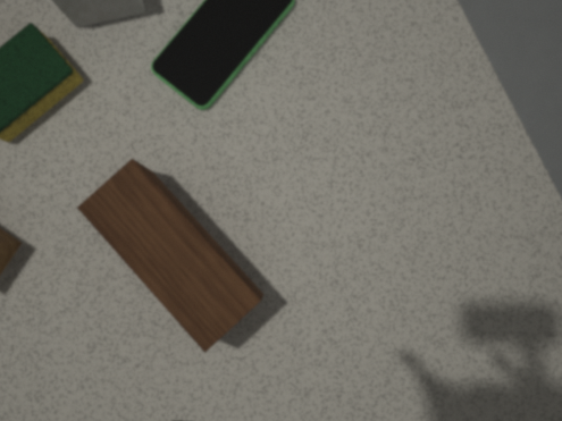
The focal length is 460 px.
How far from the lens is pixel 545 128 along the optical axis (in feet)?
3.95

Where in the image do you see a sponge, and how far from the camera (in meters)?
[25,82], 0.432 meters

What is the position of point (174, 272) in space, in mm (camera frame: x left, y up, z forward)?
(89, -52, 381)

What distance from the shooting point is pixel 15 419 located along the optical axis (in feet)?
1.41

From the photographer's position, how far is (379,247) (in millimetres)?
443

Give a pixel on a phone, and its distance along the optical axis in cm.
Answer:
(218, 44), 45.6 cm

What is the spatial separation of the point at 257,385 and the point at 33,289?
0.773ft

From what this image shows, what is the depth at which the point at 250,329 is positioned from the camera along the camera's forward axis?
43.6 cm

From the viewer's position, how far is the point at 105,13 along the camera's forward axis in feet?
1.49

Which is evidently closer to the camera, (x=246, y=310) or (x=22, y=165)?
(x=246, y=310)

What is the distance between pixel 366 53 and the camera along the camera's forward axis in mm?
462

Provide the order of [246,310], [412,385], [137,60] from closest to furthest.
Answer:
[246,310] < [412,385] < [137,60]

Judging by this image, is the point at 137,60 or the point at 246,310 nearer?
the point at 246,310

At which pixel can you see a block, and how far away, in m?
[172, 253], 0.383 m

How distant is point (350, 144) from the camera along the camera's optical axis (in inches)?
17.84

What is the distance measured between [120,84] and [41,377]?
296mm

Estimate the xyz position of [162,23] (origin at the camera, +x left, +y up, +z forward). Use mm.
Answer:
(121, 192, 467)

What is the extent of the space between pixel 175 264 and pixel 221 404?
0.15 meters

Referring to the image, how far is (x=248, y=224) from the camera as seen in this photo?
0.45 metres

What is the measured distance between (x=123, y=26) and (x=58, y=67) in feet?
0.26
